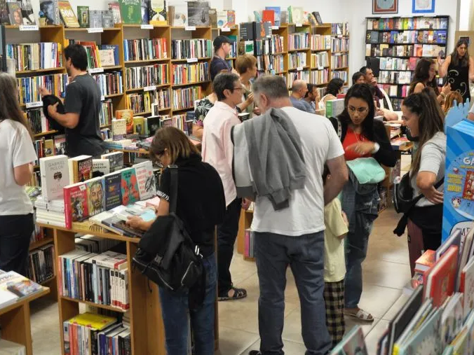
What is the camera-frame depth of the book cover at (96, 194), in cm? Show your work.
Opposite edges: (94, 177), (97, 213)
Physical size across the view: about 20.6 cm
Size in pixels = sqrt((97 - 94)^2 + (213 - 177)^2) = 36 px
Focal length: about 660 px
Distance from the camera = focal length * physical size / size in pixels = 660 * 20.6 / 36 = 377.7 cm
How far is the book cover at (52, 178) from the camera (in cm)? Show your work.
Opposite edges: (53, 155), (56, 199)
Physical size across the view: about 25.3 cm
Size in pixels = sqrt((56 - 53)^2 + (199 - 155)^2) = 44 px
Distance from the camera = focal length * physical size / size in pixels = 660 * 25.3 / 44 = 379.5 cm
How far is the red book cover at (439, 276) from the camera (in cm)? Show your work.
Opposite edges: (446, 251), (438, 306)
Physical size across the view: about 16.9 cm
Size in pixels = sqrt((446 - 438)^2 + (306 - 251)^2) = 56 px
Distance from the camera = focal length * physical size / size in pixels = 660 * 16.9 / 56 = 199.2 cm
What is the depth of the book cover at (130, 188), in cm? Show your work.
Opposite edges: (126, 168), (131, 203)
Physical size across the view: about 21.5 cm
Size in pixels = sqrt((131 - 126)^2 + (203 - 168)^2) = 35 px
Distance from the camera = focal length * physical size / size in pixels = 660 * 21.5 / 35 = 405.4 cm
